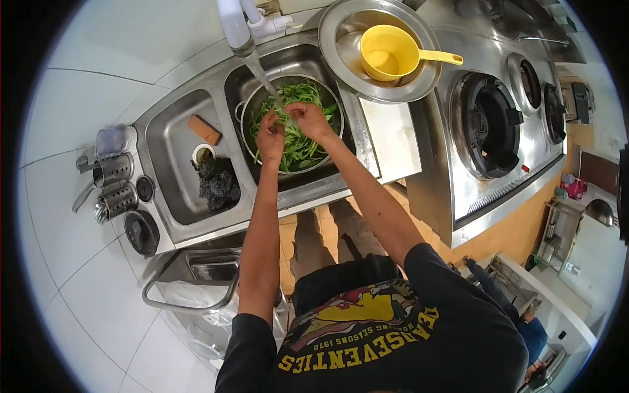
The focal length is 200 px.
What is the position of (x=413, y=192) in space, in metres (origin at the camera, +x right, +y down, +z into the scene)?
(0.366, -0.015, 0.786)

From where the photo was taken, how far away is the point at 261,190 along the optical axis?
0.396 m

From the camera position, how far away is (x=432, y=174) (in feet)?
1.951

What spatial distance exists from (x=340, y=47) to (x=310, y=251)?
2.214 feet

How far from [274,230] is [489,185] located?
759mm

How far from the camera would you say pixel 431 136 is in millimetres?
539

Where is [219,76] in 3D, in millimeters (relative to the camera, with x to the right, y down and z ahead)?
(-313, -351, 451)

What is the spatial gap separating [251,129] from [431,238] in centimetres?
145.1

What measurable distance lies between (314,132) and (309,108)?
0.204 ft

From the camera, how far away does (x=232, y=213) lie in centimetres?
59.1

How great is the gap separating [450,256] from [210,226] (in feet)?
5.918

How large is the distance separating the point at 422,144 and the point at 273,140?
0.461 metres

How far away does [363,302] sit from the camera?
0.314m

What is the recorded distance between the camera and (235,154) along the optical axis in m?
0.532

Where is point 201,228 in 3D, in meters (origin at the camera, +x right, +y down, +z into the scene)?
(-0.430, 0.114, 0.590)

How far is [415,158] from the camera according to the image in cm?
56.9

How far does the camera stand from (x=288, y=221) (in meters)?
1.416

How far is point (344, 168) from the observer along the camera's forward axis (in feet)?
1.228
